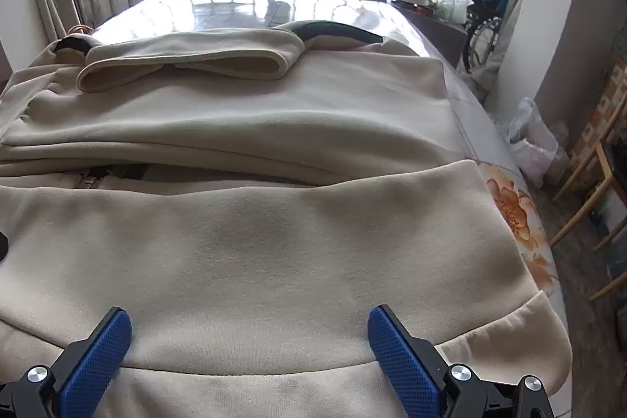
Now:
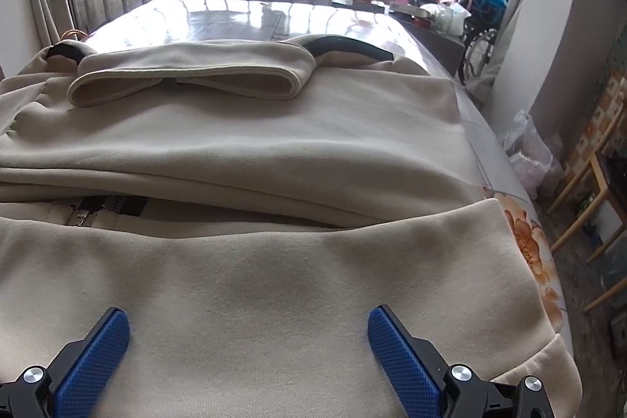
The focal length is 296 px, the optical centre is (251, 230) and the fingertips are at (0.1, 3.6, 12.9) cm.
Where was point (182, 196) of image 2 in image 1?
[178, 161]
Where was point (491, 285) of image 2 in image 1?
[466, 237]
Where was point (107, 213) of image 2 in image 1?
[112, 178]
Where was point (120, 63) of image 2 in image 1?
[124, 52]
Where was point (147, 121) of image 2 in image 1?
[149, 101]
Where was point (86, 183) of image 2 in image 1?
[93, 154]
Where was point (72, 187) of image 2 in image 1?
[81, 158]
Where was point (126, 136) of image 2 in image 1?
[130, 114]
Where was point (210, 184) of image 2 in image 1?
[203, 149]
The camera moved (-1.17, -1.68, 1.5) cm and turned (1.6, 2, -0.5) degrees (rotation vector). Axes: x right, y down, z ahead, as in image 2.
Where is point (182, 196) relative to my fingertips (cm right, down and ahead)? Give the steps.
Match in image 1: (178, 161)
Lens distortion: small
With the camera's turn undone = (178, 161) rotated by (-1.6, -2, 0.5) degrees = (168, 168)
Parallax in y = 168 - 196 = -28 px
Pixels from centre = 168 - 230 = -62 px
Depth = (focal length * move down - pixels from centre * move ahead) / parallax = (296 * (-1.68) - (-62) * 1.5) / (-28) = (-497.28 - (-93)) / (-28) = -404.28 / (-28) = 14.4 cm
Right of the camera = (x - centre x) * depth / focal length = (182 - 251) * 14.4 / 296 = -3.4 cm
Down from the camera = (y - centre y) * depth / focal length = (196 - 230) * 14.4 / 296 = -1.7 cm
From the fingertips = (right, down, depth) - fingertips = (-3.4, -1.7, 14.4) - (0.1, 3.6, 12.9) = (-3.5, -5.3, 1.5) cm
Is that point where the fingertips would close? no
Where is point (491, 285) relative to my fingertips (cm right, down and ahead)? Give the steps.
Match in image 1: (466, 237)
Lens distortion: too large to triangulate
Estimated depth ~ 9.8 cm
Right of the camera ~ 10.7 cm
Down from the camera ~ 2.4 cm
From the fingertips = (right, down, depth) - fingertips = (10.7, 2.4, 9.8) - (0.1, 3.6, 12.9) = (10.6, -1.2, -3.1) cm
Is that point where the fingertips would close? no
